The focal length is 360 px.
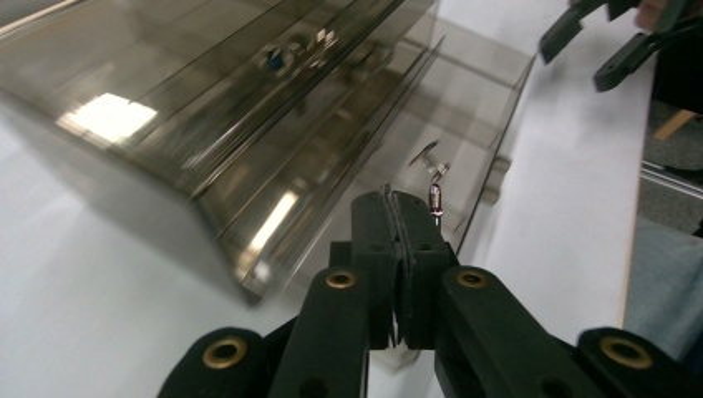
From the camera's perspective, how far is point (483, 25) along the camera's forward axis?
0.380 metres

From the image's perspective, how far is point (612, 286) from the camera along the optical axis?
222 mm

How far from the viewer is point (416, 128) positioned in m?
0.285

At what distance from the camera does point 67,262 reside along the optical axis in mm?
202

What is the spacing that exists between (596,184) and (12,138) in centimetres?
41.9

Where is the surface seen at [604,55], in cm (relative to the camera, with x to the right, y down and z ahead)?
(26.0, -14.8, 36.7)

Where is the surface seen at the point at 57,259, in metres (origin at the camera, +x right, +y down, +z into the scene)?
(-0.167, 0.034, 0.202)

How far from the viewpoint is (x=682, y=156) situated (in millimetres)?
1198

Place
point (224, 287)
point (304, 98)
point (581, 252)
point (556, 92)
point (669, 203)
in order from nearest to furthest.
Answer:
point (304, 98)
point (224, 287)
point (581, 252)
point (556, 92)
point (669, 203)

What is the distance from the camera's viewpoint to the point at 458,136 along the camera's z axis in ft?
0.929

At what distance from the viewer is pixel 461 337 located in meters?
0.063

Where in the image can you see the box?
(206, 100)

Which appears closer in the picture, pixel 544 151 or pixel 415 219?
pixel 415 219

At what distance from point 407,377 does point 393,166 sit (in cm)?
13.8

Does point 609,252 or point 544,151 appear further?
point 544,151

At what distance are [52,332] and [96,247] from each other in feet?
0.157

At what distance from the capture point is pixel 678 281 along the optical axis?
1.044 ft

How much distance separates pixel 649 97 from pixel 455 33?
0.623ft
